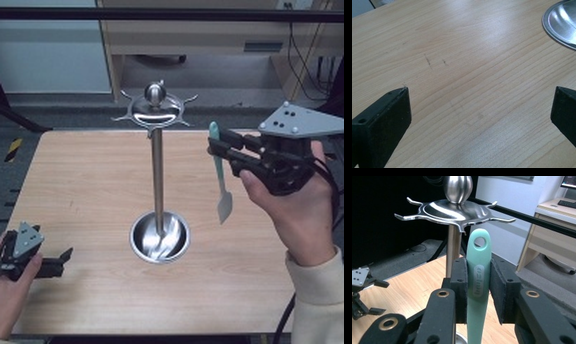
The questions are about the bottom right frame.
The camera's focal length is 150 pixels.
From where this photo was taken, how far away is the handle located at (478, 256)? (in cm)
9.7 centimetres

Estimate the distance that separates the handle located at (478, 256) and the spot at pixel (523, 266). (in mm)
1784 millimetres

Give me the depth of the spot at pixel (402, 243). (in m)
1.711 metres

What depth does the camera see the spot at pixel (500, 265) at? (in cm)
9.2 centimetres

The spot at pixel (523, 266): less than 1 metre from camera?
nope

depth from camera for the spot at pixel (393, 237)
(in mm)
1595 millimetres

